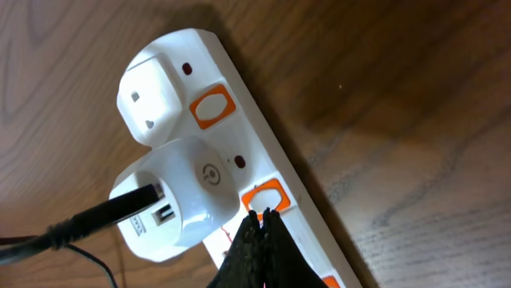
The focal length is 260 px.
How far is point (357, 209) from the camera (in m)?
0.13
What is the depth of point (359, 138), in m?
0.13
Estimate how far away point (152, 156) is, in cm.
11.6
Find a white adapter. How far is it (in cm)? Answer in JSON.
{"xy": [217, 166], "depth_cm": 11.7}
